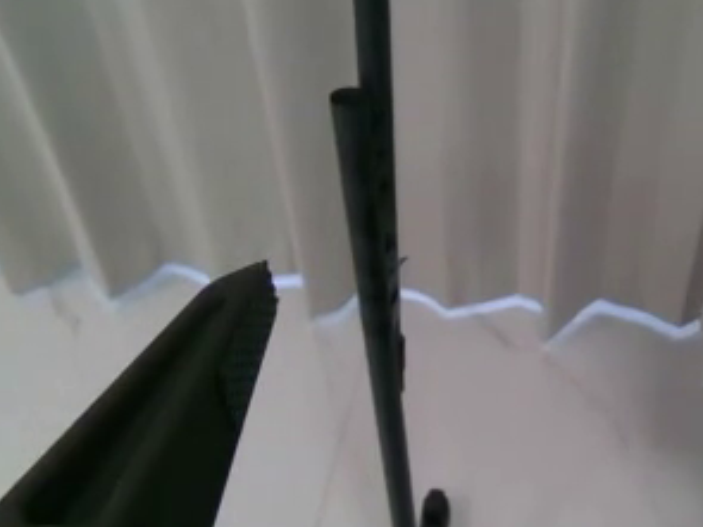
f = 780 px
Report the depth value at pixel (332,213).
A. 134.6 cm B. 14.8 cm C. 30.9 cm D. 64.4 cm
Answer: A.
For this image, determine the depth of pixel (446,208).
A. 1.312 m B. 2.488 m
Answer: A.
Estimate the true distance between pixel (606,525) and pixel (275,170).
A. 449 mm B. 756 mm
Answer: B.
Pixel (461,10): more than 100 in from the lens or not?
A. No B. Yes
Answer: A.
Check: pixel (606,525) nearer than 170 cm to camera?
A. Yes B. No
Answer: A.
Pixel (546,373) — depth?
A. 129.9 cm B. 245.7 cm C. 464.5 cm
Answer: A.
